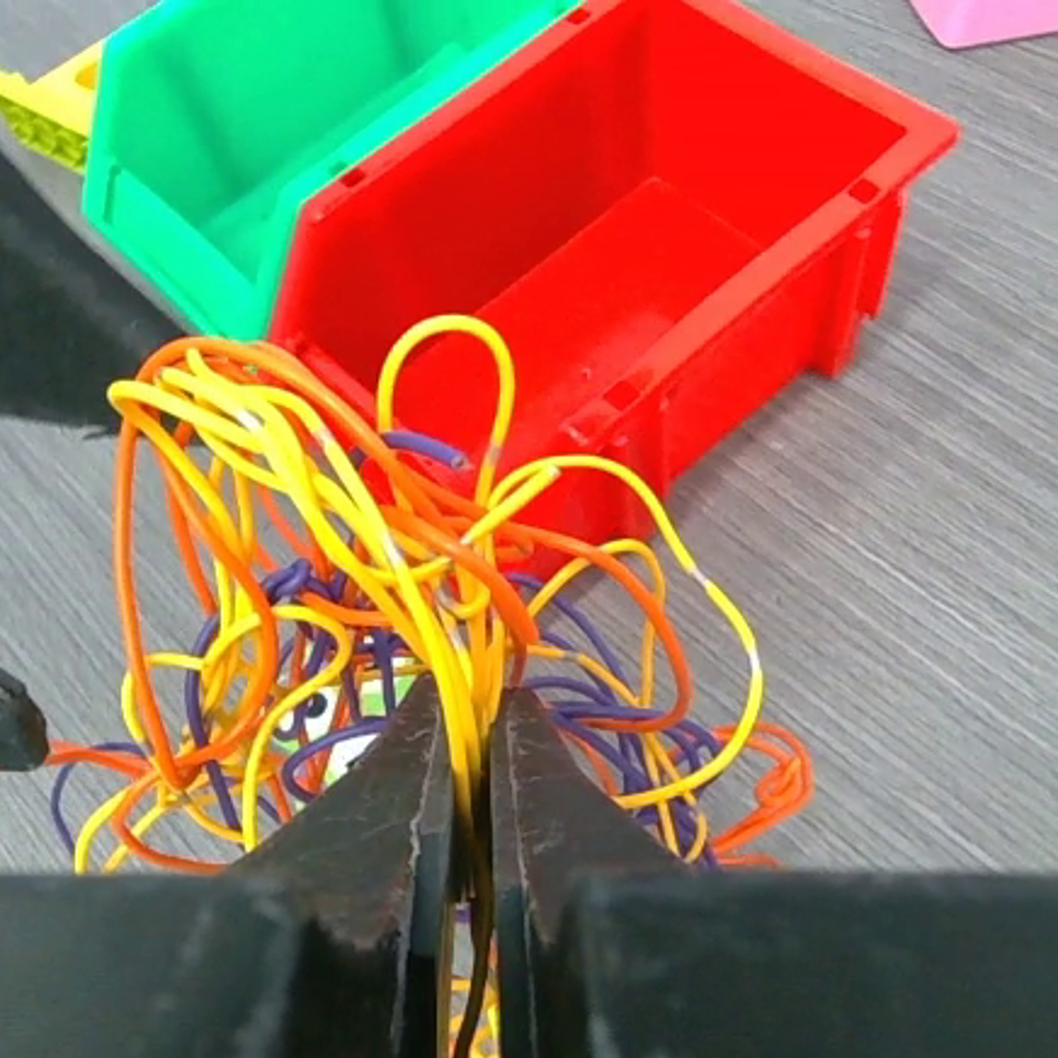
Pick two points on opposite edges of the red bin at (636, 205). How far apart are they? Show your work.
Physical size ~ 15.0 cm
Edges: (404, 134), (847, 355)
Size in the image = sqrt((847 - 404)**2 + (355 - 134)**2) = 495 px
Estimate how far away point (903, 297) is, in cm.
35.0
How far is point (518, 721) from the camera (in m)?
0.12
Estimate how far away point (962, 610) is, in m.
0.30
